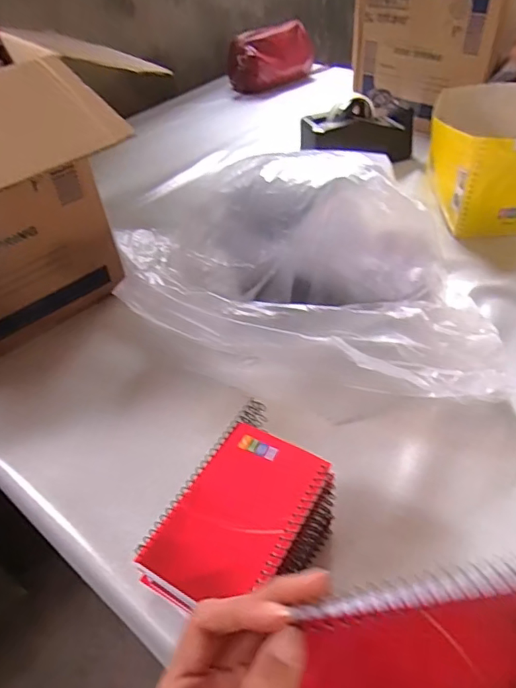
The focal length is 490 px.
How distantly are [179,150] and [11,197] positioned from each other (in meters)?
0.51

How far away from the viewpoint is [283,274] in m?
0.52

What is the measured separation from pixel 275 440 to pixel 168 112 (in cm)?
98.2

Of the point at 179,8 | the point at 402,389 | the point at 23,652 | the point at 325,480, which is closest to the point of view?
the point at 325,480

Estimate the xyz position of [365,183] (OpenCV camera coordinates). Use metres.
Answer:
(0.113, -0.168, 0.516)

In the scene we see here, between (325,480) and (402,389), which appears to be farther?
(402,389)

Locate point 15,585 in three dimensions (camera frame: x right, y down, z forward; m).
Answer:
(-0.559, 0.556, 1.133)

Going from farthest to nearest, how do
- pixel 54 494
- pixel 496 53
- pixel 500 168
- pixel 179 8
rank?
1. pixel 179 8
2. pixel 496 53
3. pixel 500 168
4. pixel 54 494

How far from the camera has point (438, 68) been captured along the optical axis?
894 millimetres

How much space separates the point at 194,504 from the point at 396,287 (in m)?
0.33

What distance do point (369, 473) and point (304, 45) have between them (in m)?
1.14

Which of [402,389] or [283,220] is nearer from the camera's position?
[402,389]

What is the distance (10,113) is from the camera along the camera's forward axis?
1.433ft

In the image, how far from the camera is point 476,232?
713 mm

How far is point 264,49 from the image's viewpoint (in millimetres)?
1146

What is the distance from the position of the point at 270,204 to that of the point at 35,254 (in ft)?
0.92

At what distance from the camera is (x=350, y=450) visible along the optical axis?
1.594ft

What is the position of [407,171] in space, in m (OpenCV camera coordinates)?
(0.270, -0.311, 0.888)

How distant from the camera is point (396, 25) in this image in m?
0.91

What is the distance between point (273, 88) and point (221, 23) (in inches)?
11.28

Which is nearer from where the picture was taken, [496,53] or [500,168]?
[500,168]

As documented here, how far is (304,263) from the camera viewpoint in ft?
1.73

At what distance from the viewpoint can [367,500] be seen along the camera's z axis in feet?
1.46
